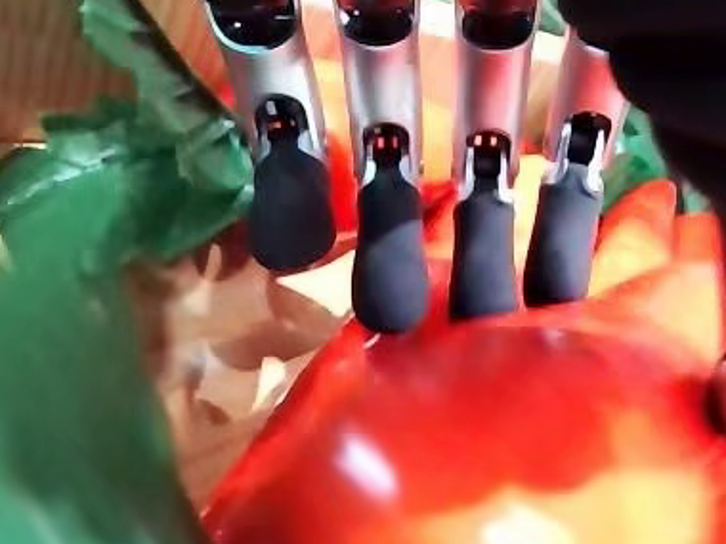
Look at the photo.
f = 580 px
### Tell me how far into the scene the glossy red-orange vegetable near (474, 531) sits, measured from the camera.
Roughly 6.9cm.

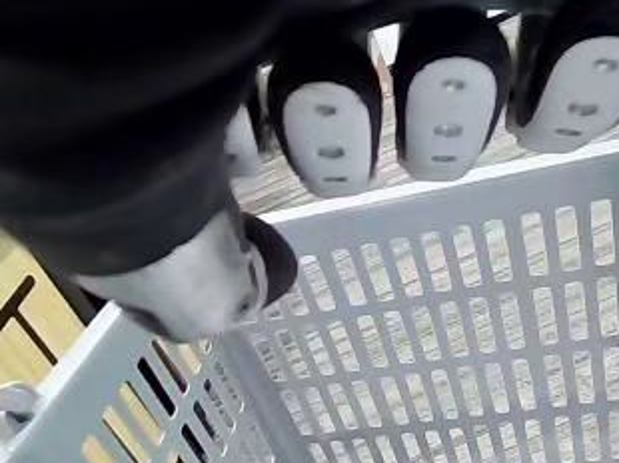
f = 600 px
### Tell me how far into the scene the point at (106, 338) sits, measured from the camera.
Roughly 24.8cm.

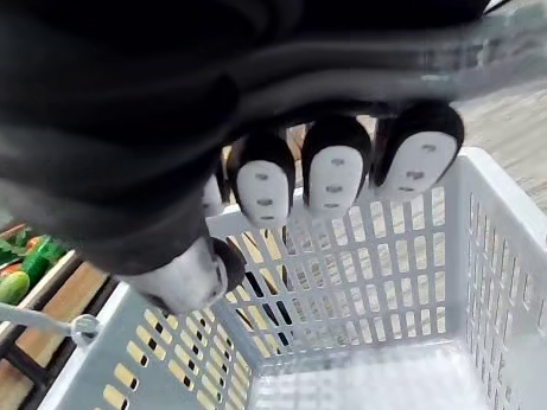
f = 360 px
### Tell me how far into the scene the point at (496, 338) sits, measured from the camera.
Roughly 23.1cm.

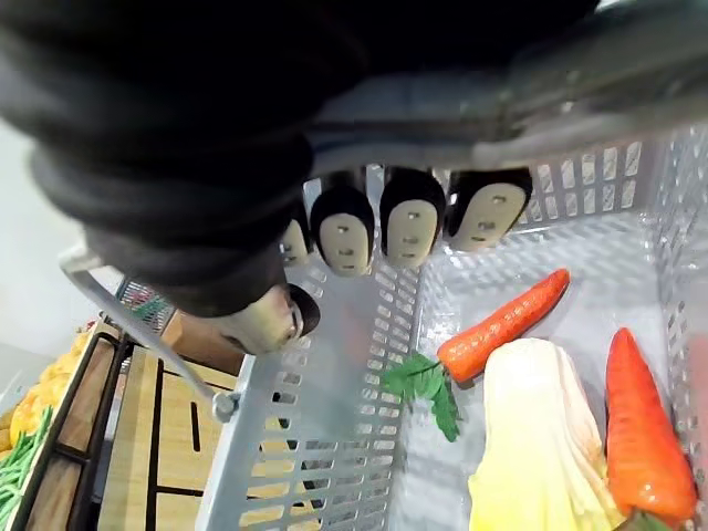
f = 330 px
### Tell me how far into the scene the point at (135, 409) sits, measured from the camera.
Roughly 69.0cm.

